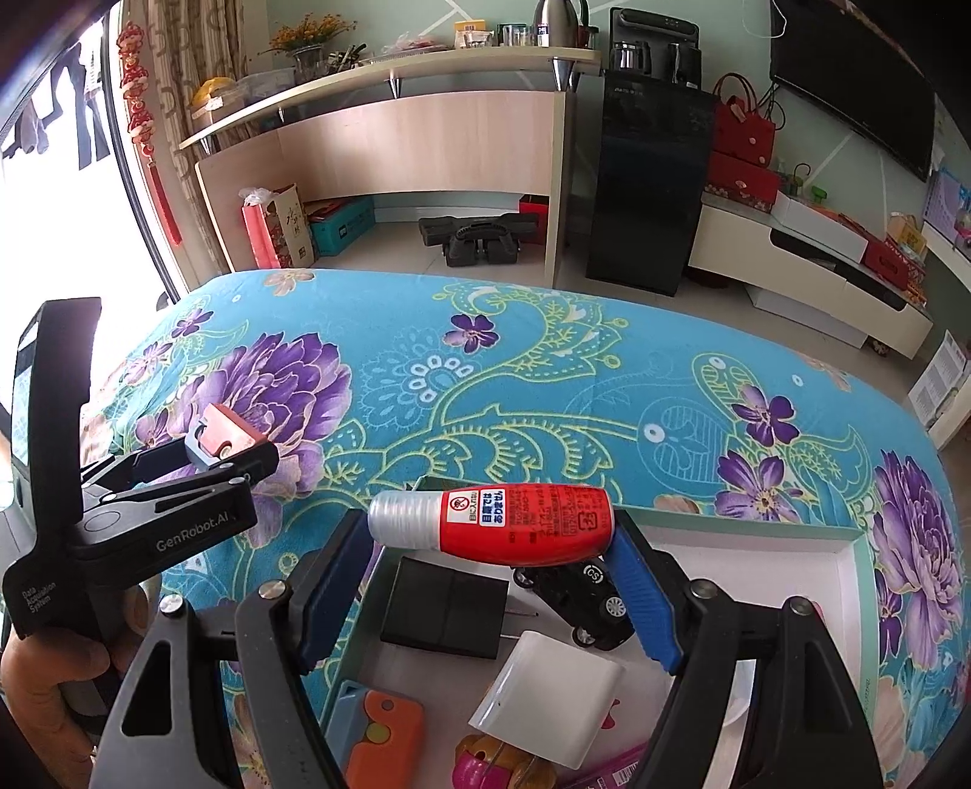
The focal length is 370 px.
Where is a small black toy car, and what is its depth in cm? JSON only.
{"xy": [581, 593], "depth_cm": 14.6}
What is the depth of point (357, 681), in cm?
13.6
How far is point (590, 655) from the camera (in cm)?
10.6
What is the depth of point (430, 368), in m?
0.27
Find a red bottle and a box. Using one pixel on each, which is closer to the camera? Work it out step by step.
Red bottle: pixel (527, 524), depth ~ 10.4 cm
Box: pixel (349, 220), depth ~ 137.8 cm
Comparison: 10.4 < 137.8
Answer: red bottle
